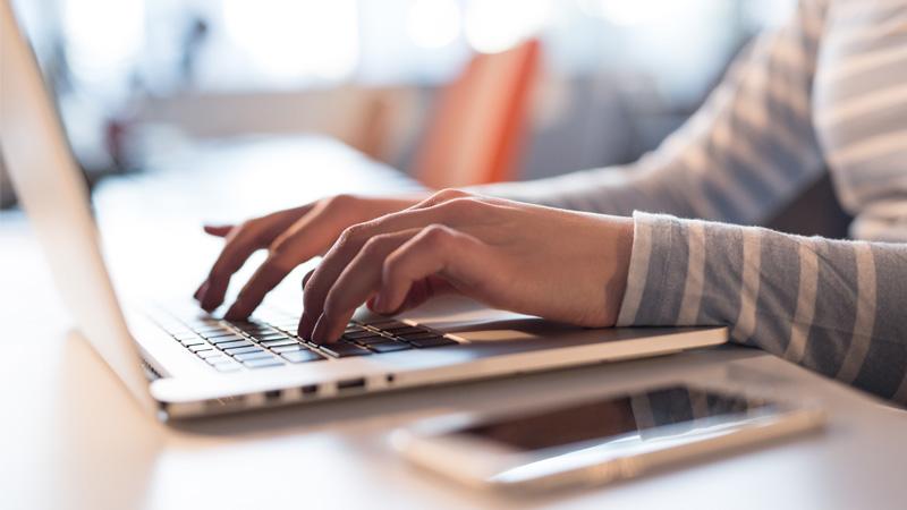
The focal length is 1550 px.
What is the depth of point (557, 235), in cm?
59.7
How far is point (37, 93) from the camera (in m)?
0.534
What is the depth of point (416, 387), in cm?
56.3
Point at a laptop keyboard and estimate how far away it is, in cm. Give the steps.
Pixel: (284, 339)
Edge pixels: (152, 319), (456, 341)
Size in pixels = √((456 − 152)² + (341 − 319)²) = 305 px
True size ≈ 12.0 cm
Depth = focal length × true size ÷ size in pixels = 1550 × 12.0 ÷ 305 = 61.0 cm
